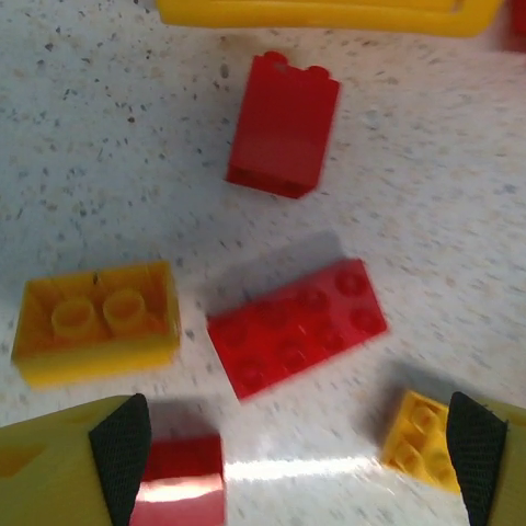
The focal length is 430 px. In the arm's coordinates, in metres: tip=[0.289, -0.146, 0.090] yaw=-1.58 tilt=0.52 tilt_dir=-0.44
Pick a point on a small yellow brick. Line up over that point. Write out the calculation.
Small yellow brick: pixel (420, 438)
Where the gripper would land: (260, 355)
Offset right in the picture ≈ 0.064 m
Offset up in the picture ≈ -0.036 m
Picture right, in the arm's axes = (cos(yaw), sin(yaw)) = (cos(-1.58), sin(-1.58)) = (-0.009, -1.000)
Picture up, in the arm's axes = (-sin(yaw), cos(yaw)) = (1.000, -0.009)
Move = offset right × picture right + offset up × picture up = 0.064 × (-0.009, -1.000) + (-0.036) × (1.000, -0.009) = (-0.037, -0.064) m
New position = tip + move = (0.289, -0.146) + (-0.037, -0.064) = (0.252, -0.210) m
Length of the move = √((-0.037)² + (-0.064)²) = 0.074 m
Lined up before moving (within 0.02 m)? 0.074 ≥ 0.02, so no
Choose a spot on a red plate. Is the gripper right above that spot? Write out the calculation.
Red plate: pixel (296, 327)
Where the gripper would land: (260, 355)
Offset right in the picture ≈ 0.013 m
Offset up in the picture ≈ 0.010 m
Picture right, in the arm's axes = (cos(yaw), sin(yaw)) = (cos(-1.58), sin(-1.58)) = (-0.009, -1.000)
Picture up, in the arm's axes = (-sin(yaw), cos(yaw)) = (1.000, -0.009)
Move = offset right × picture right + offset up × picture up = 0.013 × (-0.009, -1.000) + 0.010 × (1.000, -0.009) = (0.010, -0.013) m
New position = tip + move = (0.289, -0.146) + (0.010, -0.013) = (0.299, -0.159) m
Length of the move = √(0.010² + (-0.013)²) = 0.016 m
Lined up (within 0.02 m)? 0.016 < 0.02, so yes
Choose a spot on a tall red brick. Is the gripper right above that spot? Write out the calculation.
Tall red brick: pixel (283, 126)
Where the gripper would land: (260, 355)
Offset right in the picture ≈ 0.006 m
Offset up in the picture ≈ 0.080 m
Picture right, in the arm's axes = (cos(yaw), sin(yaw)) = (cos(-1.58), sin(-1.58)) = (-0.009, -1.000)
Picture up, in the arm's axes = (-sin(yaw), cos(yaw)) = (1.000, -0.009)
Move = offset right × picture right + offset up × picture up = 0.006 × (-0.009, -1.000) + 0.080 × (1.000, -0.009) = (0.080, -0.007) m
New position = tip + move = (0.289, -0.146) + (0.080, -0.007) = (0.369, -0.153) m
Length of the move = √(0.080² + (-0.007)²) = 0.080 m
Lined up (within 0.02 m)? 0.080 ≥ 0.02, so no
